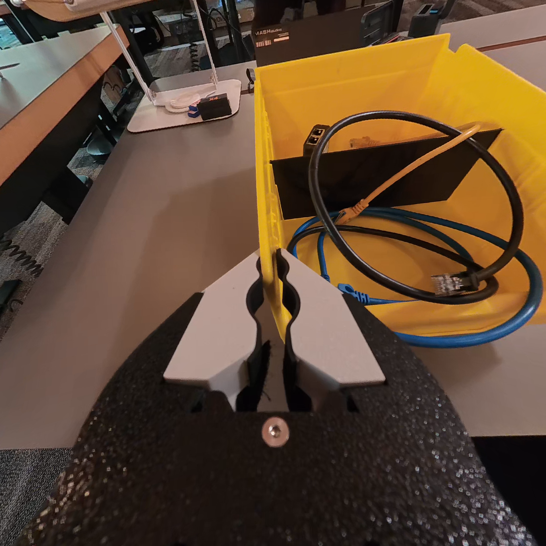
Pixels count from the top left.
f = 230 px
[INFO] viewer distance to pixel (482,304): 14 centimetres
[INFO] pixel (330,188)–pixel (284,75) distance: 15 centimetres
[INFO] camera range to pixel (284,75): 26 centimetres
